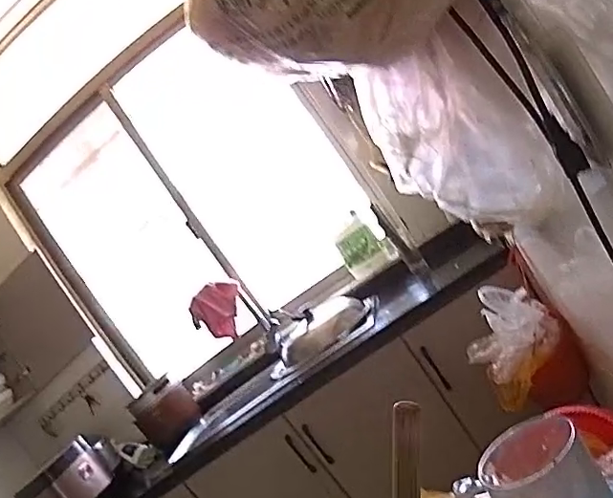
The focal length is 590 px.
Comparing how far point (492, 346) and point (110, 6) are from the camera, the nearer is point (492, 346).
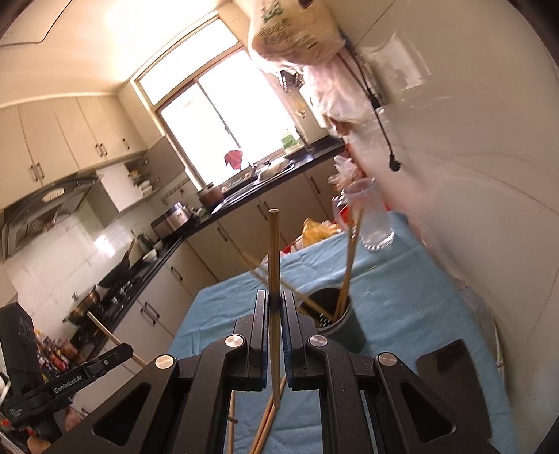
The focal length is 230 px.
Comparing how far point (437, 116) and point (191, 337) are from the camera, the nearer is point (437, 116).
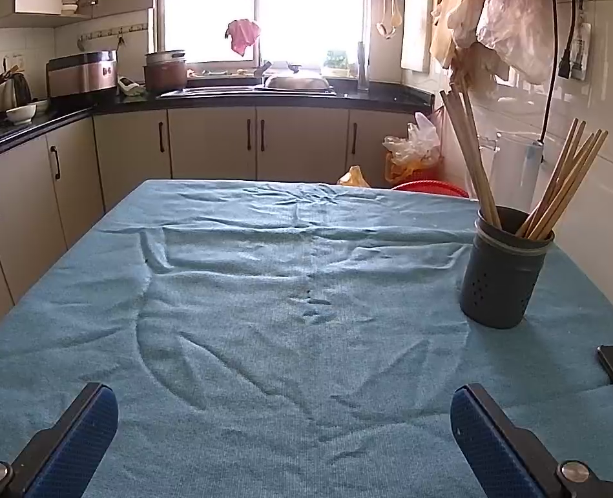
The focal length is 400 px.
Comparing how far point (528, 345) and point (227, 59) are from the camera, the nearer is point (528, 345).
